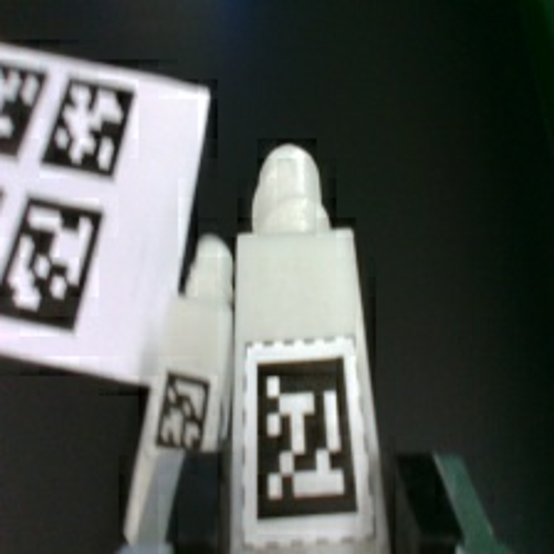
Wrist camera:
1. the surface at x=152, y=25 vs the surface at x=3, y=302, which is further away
the surface at x=152, y=25
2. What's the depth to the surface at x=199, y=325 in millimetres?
183 millimeters
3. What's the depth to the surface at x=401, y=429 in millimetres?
206 millimeters
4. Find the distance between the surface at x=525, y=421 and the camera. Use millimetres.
213 millimeters
